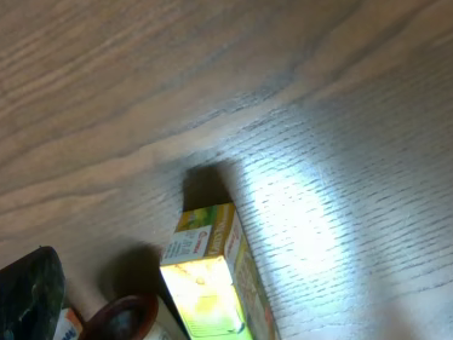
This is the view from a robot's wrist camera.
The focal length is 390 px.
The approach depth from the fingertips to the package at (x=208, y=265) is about 9 cm.
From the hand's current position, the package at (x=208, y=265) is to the left.
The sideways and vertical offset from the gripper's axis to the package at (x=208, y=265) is 2 cm to the left and 8 cm down.
